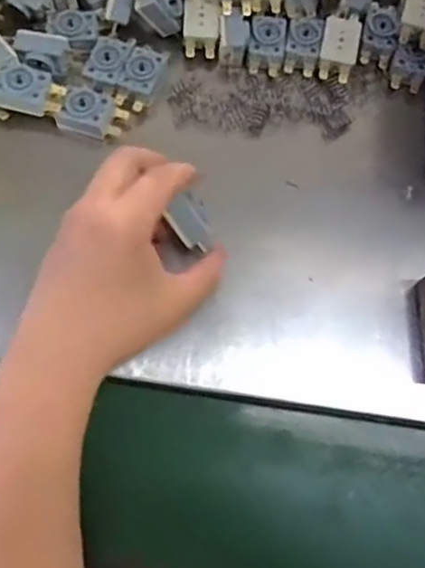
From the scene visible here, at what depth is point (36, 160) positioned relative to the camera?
43.9 centimetres

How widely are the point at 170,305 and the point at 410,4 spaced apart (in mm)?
294

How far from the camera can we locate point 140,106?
0.429 meters

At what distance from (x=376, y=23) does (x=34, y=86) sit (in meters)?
0.261

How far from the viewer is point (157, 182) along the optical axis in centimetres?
34.7

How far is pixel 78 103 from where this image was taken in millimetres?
418

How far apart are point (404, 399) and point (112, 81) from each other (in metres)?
0.328

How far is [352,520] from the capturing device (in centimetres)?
40.2

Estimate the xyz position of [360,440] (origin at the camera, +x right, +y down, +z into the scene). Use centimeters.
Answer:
(9.3, 9.4, 40.7)

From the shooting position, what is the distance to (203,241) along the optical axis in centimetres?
38.5

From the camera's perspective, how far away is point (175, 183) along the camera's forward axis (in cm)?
35.7

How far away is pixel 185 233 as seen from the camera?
384 millimetres

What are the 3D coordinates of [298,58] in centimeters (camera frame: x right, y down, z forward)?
(6.5, -17.2, 44.2)

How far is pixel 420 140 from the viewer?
0.451 m

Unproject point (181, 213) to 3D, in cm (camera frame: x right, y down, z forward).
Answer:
(-2.0, -4.7, 38.3)
